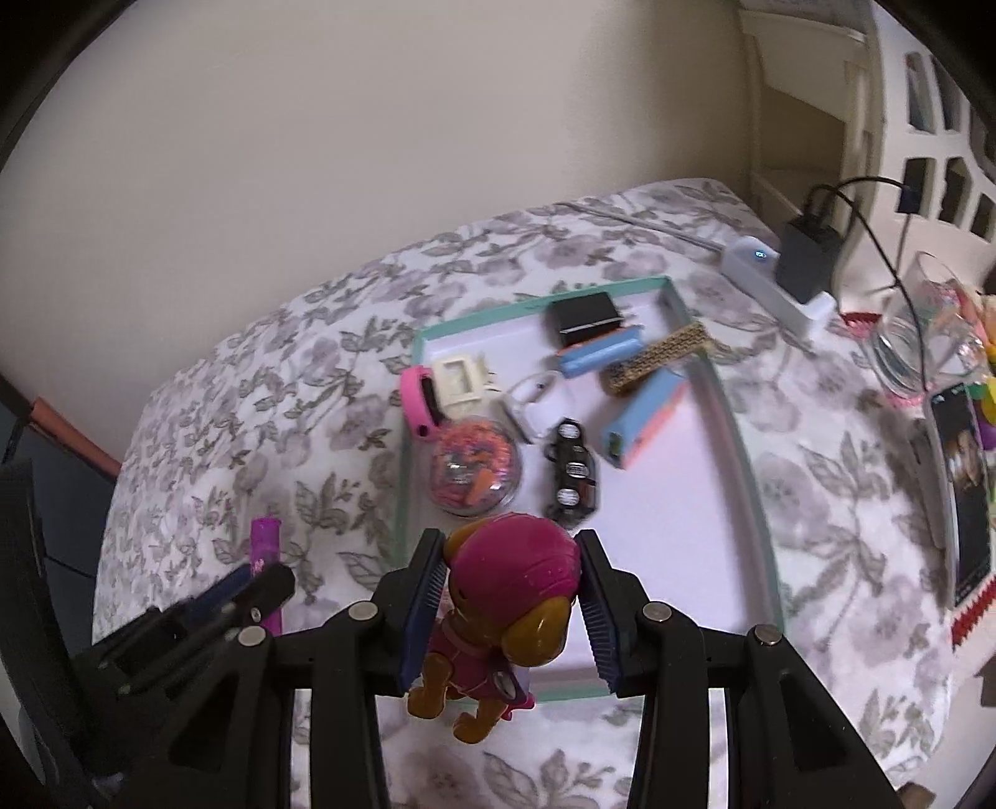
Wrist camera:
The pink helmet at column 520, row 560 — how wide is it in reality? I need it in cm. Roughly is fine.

3 cm

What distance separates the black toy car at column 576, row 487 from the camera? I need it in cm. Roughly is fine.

22 cm

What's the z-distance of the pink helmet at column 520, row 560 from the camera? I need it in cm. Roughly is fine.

9 cm

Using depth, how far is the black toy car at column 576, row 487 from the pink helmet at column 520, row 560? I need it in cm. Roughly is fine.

14 cm

